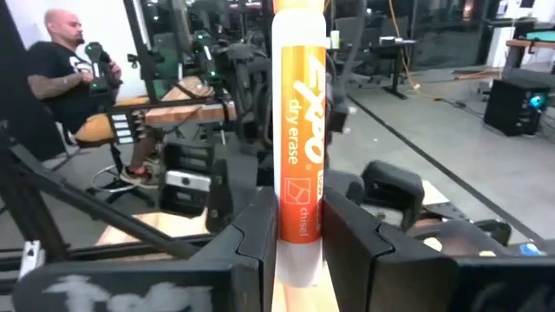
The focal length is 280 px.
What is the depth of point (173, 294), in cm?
3.6
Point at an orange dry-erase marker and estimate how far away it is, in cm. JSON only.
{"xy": [299, 42], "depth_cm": 8.8}
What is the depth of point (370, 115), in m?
3.658
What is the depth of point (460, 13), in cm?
449.6
